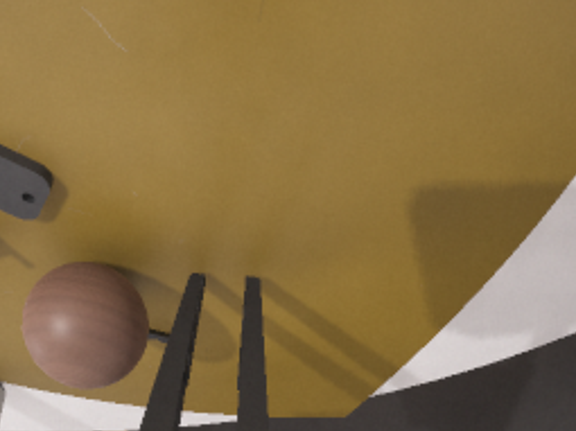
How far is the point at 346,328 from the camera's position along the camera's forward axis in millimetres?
183

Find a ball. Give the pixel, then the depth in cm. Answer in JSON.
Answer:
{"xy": [84, 326], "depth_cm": 11.6}

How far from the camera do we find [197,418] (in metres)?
0.302

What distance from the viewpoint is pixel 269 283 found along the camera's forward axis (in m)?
0.153

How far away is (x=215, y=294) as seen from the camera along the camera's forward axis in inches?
6.22

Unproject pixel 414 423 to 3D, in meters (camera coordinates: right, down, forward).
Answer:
(0.149, 0.245, 0.508)

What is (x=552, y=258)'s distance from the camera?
0.517ft

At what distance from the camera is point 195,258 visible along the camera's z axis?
0.141 m

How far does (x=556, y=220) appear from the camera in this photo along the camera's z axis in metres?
0.139

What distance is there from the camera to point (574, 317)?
20.5 centimetres
